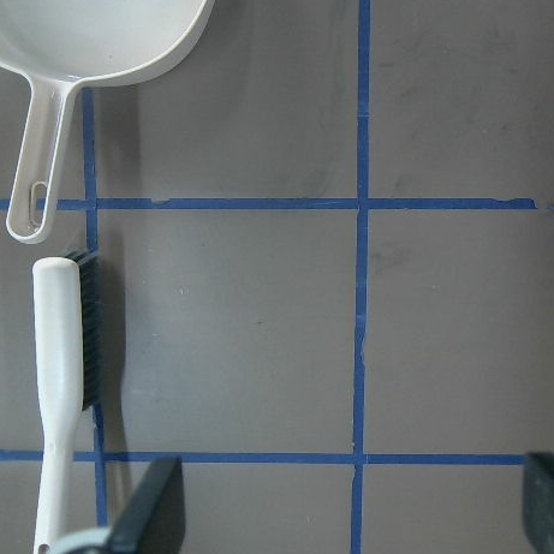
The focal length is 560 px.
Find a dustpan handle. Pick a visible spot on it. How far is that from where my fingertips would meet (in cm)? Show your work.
Where the fingertips would meet: at (351, 470), depth ≈ 16.0 cm
Dustpan handle: at (43, 148), depth ≈ 44.9 cm
Ahead = object depth − fingertip depth = 44.9 − 16.0 = 28.9 cm
Right of the fingertips ≈ -22.9 cm
Down from the fingertips ≈ -15.2 cm
Distance = √(ahead² + right² + down²) = √(28.9² + (-22.9)² + (-15.2)²) = 39.9 cm
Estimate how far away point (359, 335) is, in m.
0.511
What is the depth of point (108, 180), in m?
0.499
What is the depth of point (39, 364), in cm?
46.4
